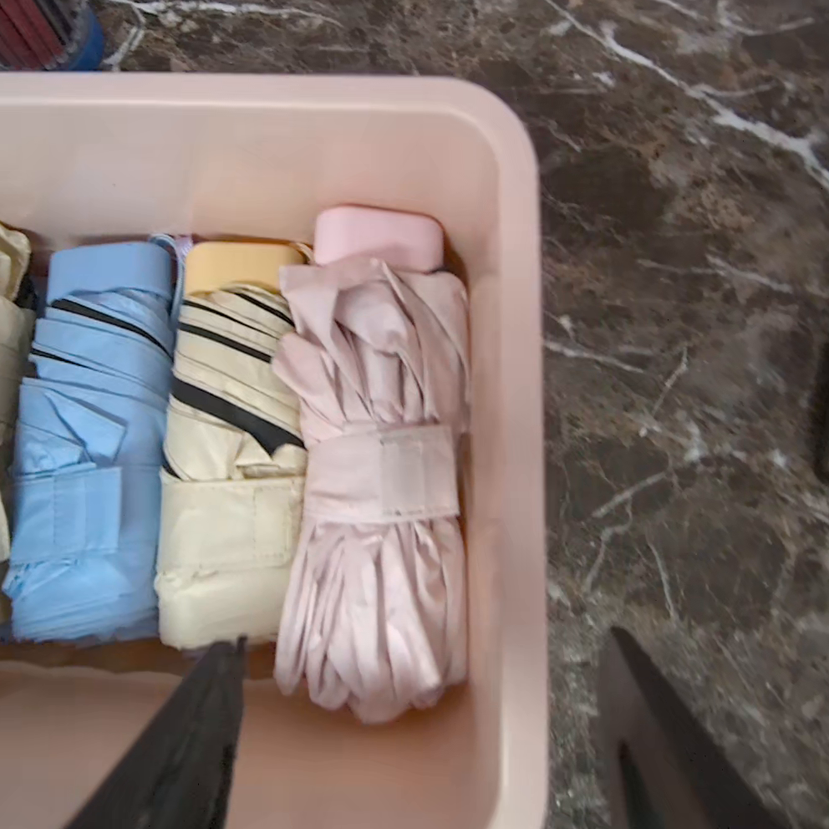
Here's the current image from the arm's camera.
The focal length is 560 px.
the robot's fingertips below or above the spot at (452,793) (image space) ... above
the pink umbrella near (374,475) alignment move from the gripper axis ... 1.1 centimetres to the left, 3.9 centimetres down
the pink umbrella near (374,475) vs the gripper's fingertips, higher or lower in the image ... higher
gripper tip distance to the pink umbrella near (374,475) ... 10.9 centimetres
